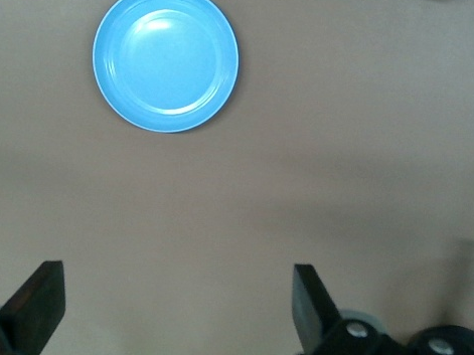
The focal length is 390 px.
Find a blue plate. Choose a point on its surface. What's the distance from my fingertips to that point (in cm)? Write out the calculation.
Where the fingertips would meet: pixel (182, 273), depth ≈ 16.4 cm
Blue plate: pixel (166, 53), depth ≈ 54.3 cm
Forward = object depth - fingertip depth = 54.3 - 16.4 = 37.9 cm
Right of the fingertips ≈ -4.7 cm
Down from the fingertips ≈ -16.8 cm
Distance = sqrt(forward^2 + right^2 + down^2) = sqrt(37.9^2 + (-4.7)^2 + (-16.8)^2) = 41.7 cm
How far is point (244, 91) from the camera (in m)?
0.555
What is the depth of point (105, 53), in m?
0.541
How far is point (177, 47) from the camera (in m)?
0.541
